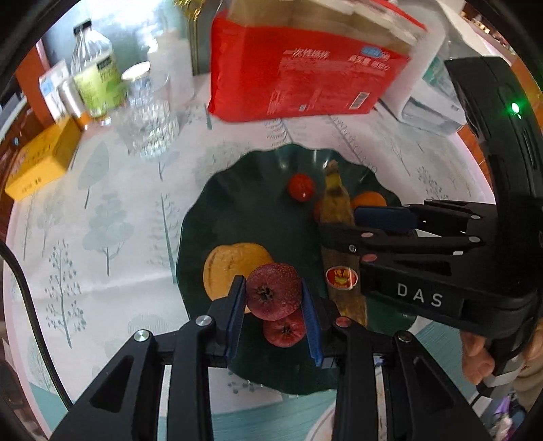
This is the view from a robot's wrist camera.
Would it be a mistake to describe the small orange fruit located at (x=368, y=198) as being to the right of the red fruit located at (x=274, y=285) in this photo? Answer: No.
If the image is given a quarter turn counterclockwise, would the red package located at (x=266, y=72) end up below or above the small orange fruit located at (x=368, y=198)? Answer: Below.
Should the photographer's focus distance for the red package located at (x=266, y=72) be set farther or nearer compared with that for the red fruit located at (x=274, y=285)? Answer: Farther.
